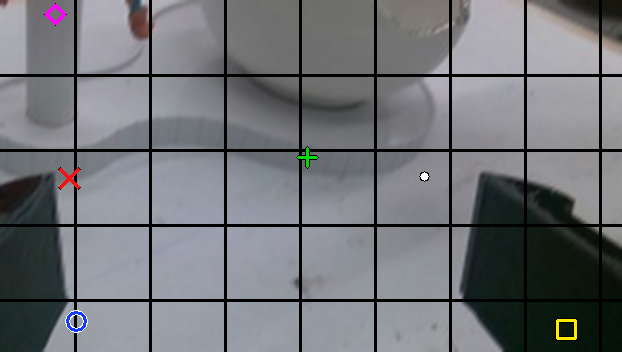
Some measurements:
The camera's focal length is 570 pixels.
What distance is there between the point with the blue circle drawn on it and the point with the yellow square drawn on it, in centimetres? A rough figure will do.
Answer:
about 14 centimeters
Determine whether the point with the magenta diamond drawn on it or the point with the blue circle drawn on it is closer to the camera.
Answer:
the point with the blue circle drawn on it
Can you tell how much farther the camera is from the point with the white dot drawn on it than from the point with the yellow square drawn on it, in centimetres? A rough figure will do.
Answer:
about 22 centimeters
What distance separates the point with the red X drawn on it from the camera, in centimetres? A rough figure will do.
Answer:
about 22 centimeters
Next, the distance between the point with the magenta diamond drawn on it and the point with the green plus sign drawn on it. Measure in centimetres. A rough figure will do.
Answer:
about 13 centimeters
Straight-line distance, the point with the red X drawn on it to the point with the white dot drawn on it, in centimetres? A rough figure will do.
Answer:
about 18 centimeters
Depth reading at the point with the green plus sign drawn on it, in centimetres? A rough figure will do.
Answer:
about 27 centimeters
